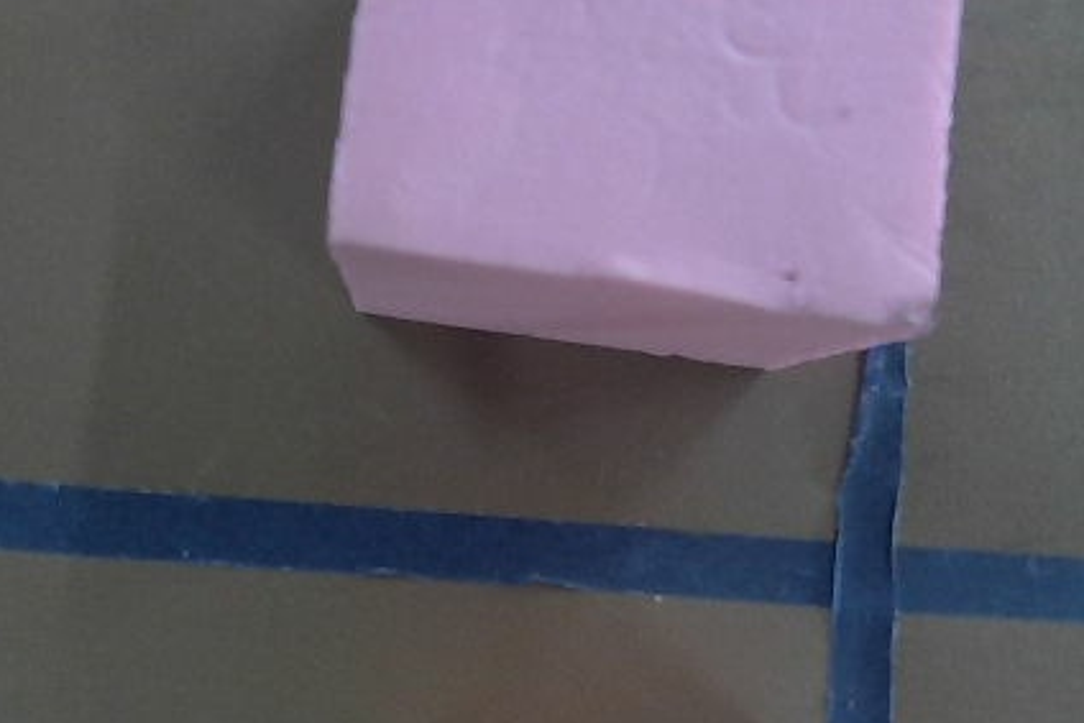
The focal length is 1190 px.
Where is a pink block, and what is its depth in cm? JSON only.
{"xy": [653, 62], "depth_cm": 12.0}
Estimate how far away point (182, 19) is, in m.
0.17
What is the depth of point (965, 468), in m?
0.18
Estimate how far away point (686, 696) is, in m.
0.17
